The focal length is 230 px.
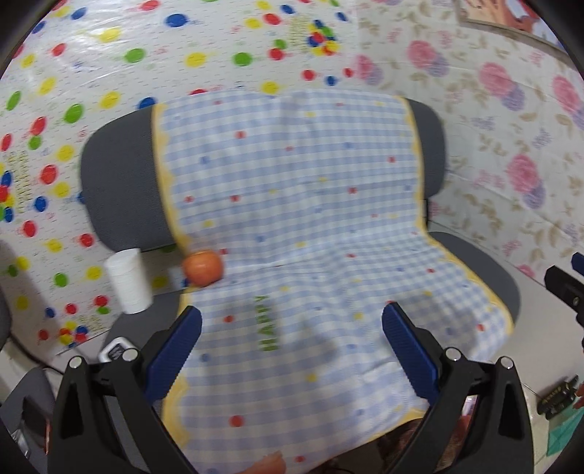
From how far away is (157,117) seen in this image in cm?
30.9

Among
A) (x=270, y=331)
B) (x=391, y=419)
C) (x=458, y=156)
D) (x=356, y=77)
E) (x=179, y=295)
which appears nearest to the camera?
(x=391, y=419)

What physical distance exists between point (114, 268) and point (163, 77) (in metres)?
0.419

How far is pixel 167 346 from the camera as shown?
2.84 inches

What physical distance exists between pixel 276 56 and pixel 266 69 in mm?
56

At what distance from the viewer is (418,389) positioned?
0.206 ft

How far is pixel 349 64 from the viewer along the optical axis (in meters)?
0.593

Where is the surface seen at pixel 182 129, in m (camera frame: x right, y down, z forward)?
(-0.194, -0.207, 0.327)

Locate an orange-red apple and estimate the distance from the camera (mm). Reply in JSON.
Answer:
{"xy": [203, 268], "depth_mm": 388}

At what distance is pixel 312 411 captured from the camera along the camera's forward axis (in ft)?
0.662

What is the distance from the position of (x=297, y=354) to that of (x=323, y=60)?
79.7 centimetres

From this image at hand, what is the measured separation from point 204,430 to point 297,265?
13.53 inches

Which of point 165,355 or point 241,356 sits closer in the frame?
point 165,355

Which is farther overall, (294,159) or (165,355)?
(294,159)

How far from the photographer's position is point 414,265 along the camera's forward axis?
41.7 cm

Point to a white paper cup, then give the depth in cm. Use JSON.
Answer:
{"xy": [129, 282], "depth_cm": 31.6}

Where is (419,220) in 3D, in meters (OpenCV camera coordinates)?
(0.338, -0.067, 0.523)

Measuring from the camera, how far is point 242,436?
177mm

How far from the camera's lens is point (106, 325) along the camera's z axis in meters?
0.480
